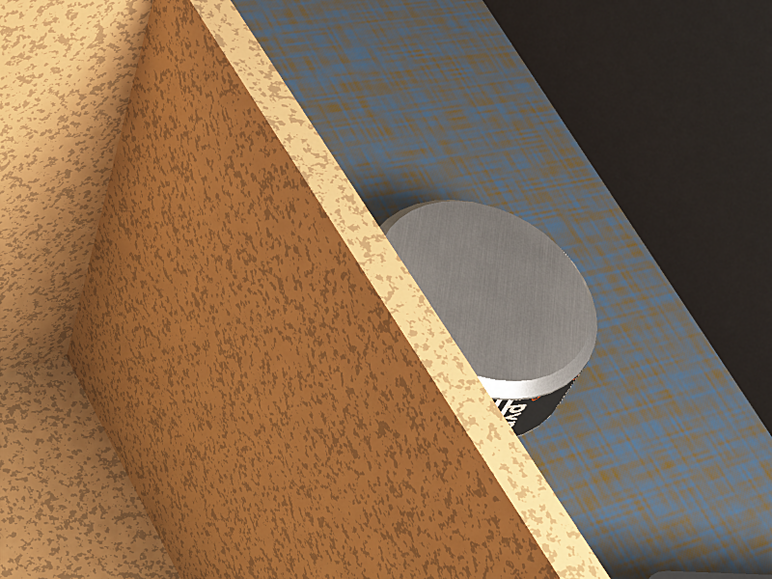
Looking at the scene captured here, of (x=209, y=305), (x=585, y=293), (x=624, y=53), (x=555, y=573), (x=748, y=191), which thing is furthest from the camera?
(x=624, y=53)

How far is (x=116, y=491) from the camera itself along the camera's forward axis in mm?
470

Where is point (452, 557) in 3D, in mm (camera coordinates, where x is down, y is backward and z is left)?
(57, -326, -14)

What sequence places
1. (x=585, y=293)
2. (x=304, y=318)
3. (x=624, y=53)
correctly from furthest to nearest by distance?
(x=624, y=53) → (x=585, y=293) → (x=304, y=318)

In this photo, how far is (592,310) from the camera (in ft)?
1.749

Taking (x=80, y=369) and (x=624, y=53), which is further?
(x=624, y=53)

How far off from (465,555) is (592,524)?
206mm

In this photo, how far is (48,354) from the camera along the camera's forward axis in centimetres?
48.8

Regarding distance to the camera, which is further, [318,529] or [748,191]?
[748,191]

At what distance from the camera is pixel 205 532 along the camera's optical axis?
0.434m

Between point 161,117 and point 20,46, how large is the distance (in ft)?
0.134

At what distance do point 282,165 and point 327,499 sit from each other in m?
0.081

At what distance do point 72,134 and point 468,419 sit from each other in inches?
6.01

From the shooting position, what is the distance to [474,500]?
0.314m

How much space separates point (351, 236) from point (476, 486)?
6.1cm

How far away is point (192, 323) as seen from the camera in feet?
1.337

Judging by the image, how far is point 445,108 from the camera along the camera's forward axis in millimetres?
627

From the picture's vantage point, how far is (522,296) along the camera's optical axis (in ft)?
1.725

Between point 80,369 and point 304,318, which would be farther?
point 80,369

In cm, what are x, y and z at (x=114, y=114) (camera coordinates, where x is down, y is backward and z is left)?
(-4.6, -40.9, 7.2)

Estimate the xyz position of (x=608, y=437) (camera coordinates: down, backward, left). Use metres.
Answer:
(0.052, -0.545, -0.079)

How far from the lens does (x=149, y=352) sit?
43.7cm
